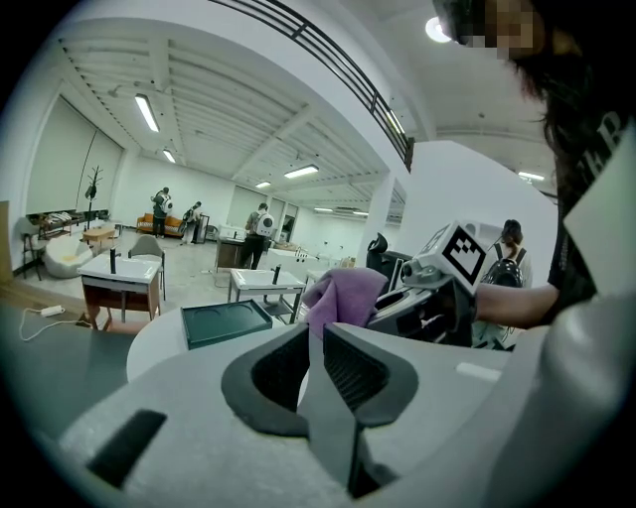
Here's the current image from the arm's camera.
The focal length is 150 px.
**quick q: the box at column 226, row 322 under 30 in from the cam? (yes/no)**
Yes.

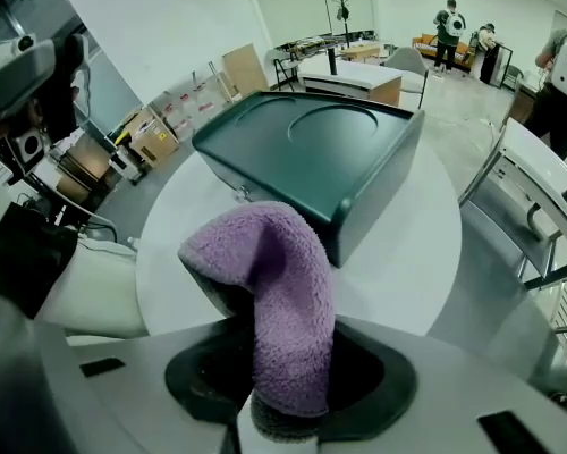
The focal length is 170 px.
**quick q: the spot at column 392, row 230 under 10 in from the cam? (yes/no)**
Yes.

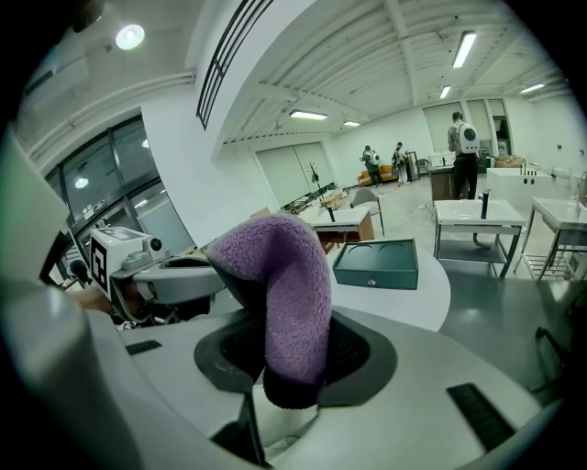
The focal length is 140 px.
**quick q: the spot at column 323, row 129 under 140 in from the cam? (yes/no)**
No.

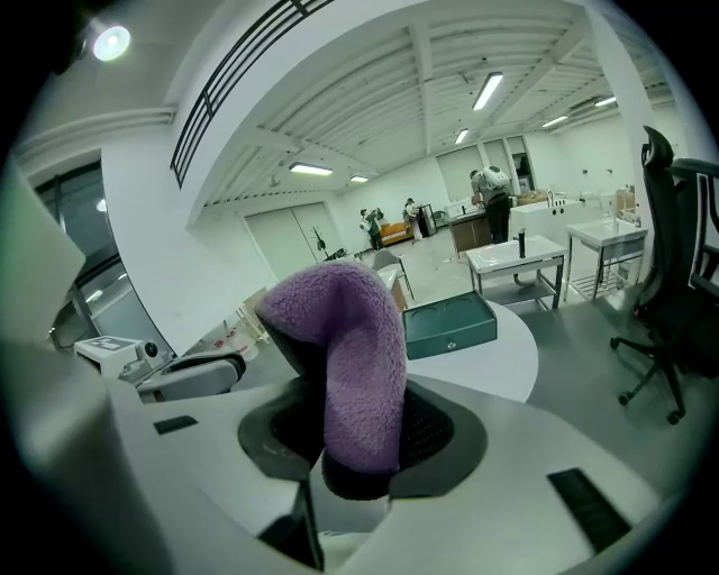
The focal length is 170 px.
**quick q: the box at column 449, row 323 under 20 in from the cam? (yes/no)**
Yes.

